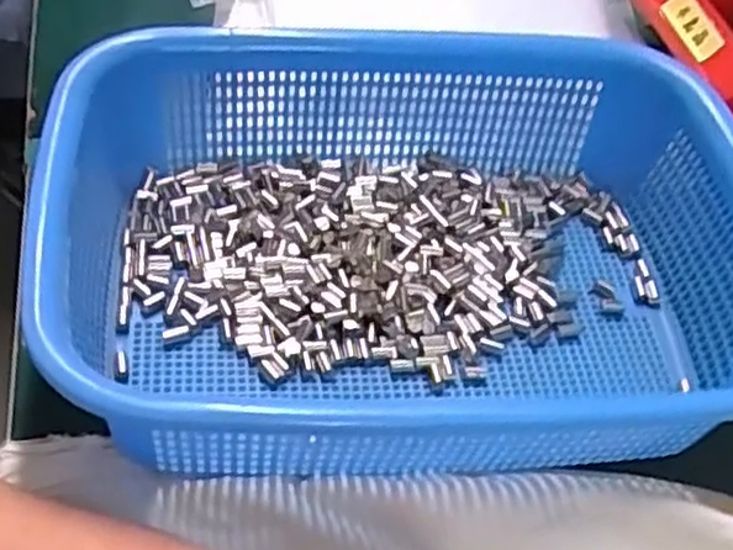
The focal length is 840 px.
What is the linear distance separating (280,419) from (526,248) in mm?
196

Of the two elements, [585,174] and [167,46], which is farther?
[585,174]

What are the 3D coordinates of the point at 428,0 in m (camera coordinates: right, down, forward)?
(0.039, -0.174, 0.571)

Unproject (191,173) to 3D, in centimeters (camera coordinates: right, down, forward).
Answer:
(-8.4, -4.8, 41.0)

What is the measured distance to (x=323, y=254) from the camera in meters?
0.38

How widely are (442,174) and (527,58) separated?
0.213 ft

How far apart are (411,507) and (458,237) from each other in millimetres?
151

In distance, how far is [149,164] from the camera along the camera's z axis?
1.320 feet

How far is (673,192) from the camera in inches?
15.91

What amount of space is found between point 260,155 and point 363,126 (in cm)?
5.2

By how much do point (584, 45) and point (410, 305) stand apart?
146mm

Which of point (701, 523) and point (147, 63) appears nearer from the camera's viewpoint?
point (701, 523)

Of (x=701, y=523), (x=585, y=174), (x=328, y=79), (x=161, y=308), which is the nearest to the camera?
(x=701, y=523)

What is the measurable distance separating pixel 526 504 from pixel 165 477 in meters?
0.13

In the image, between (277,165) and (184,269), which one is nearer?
(184,269)

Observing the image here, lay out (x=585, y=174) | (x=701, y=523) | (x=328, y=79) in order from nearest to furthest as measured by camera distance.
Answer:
(x=701, y=523) → (x=328, y=79) → (x=585, y=174)

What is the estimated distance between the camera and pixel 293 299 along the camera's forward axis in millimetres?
365

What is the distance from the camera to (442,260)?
395mm

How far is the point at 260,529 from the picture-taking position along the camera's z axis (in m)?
0.30

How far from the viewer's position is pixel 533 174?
1.462ft

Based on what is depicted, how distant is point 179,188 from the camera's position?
0.41m

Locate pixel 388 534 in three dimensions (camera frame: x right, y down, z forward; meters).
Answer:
(0.008, 0.093, 0.294)

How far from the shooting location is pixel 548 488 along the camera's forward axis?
0.989ft
